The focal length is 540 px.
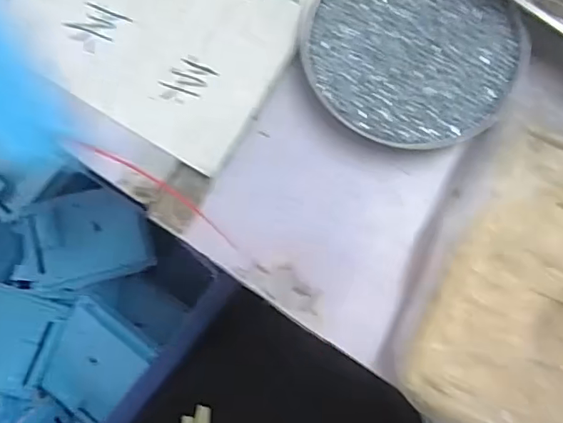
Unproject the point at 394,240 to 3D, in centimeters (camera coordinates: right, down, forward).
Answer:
(7.2, 1.8, 33.9)

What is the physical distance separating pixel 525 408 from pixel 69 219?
63.1 cm

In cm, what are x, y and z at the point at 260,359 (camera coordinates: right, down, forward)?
(-1.7, 12.3, 45.1)

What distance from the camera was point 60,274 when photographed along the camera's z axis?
28.72 inches

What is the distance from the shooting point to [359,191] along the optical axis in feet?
1.12

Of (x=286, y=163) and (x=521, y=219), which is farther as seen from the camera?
(x=286, y=163)

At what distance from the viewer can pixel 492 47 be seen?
13.15 inches

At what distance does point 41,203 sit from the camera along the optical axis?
29.63 inches

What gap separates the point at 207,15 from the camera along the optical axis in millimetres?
359

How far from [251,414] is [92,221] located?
0.43m

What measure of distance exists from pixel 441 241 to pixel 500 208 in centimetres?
4.1

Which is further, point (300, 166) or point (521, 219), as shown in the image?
point (300, 166)

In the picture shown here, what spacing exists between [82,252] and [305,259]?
1.612ft

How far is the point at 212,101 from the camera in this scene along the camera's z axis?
0.35 m

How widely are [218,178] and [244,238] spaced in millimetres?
43

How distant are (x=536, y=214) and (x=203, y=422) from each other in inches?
11.32

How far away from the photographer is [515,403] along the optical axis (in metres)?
0.30

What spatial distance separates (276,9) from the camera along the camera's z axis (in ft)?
1.17

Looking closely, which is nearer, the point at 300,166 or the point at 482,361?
the point at 482,361

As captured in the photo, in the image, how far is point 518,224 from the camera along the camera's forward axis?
31.4 cm

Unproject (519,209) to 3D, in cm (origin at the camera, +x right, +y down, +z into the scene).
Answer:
(14.2, -0.1, 31.5)
